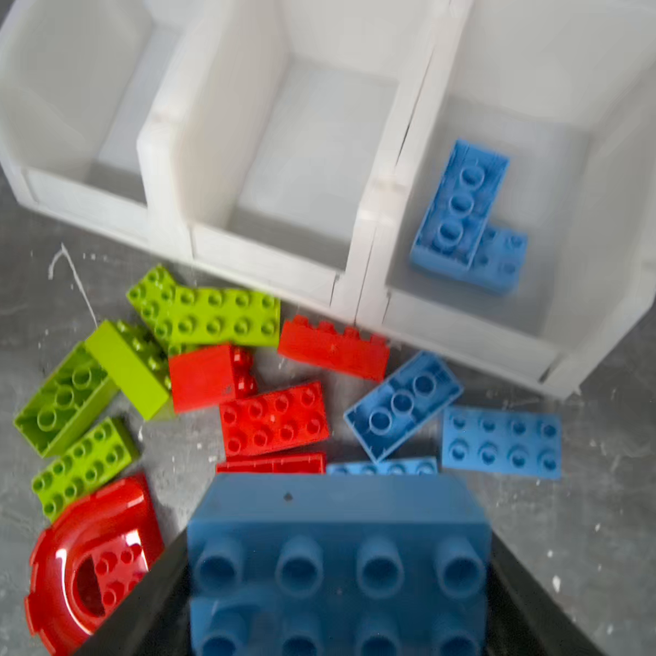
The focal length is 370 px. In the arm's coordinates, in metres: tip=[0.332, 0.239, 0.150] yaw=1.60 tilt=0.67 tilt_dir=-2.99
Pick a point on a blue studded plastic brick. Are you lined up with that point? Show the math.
Blue studded plastic brick: at (335, 511)
Going straight down, the gripper lands at: (360, 460)
Offset right in the picture ≈ 0.002 m
Offset up in the picture ≈ 0.012 m (measured parallel to the ground, though from here the point appears below the landing spot)
Picture right, in the arm's axes = (cos(yaw), sin(yaw)) = (cos(1.60), sin(1.60)) = (-0.029, 1.000)
Picture up, in the arm's axes = (-sin(yaw), cos(yaw)) = (-1.000, -0.029)
Move = offset right × picture right + offset up × picture up = 0.002 × (-0.029, 1.000) + 0.012 × (-1.000, -0.029) = (-0.012, 0.002) m
Goal = tip + move = (0.332, 0.239) + (-0.012, 0.002) = (0.320, 0.241) m
Length of the move = √((-0.012)² + 0.002²) = 0.012 m
Lined up (within 0.02 m)? 0.012 < 0.02, so yes
